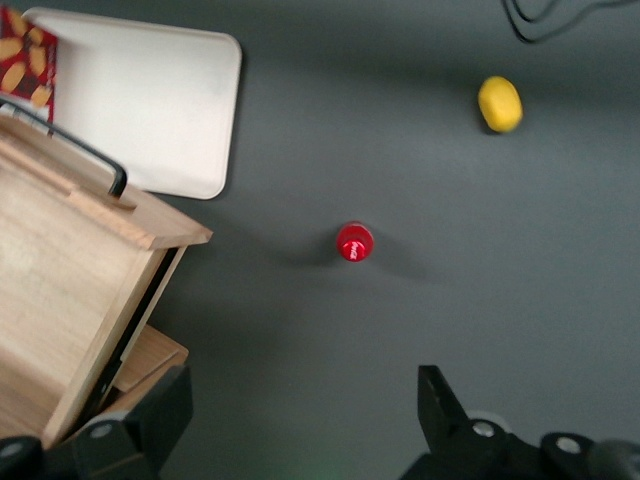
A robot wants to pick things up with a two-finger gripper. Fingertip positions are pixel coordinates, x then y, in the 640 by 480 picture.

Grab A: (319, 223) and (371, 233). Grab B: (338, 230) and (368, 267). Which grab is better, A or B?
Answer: B

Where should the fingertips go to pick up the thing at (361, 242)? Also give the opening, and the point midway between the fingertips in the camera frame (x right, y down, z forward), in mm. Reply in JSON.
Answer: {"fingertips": [[329, 240], [381, 250]], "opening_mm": 67, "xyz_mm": [39, 6, 491]}

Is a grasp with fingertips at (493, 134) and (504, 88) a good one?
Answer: No

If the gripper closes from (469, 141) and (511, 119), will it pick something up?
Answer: No

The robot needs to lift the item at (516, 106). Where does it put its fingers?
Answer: [[475, 115], [520, 96]]

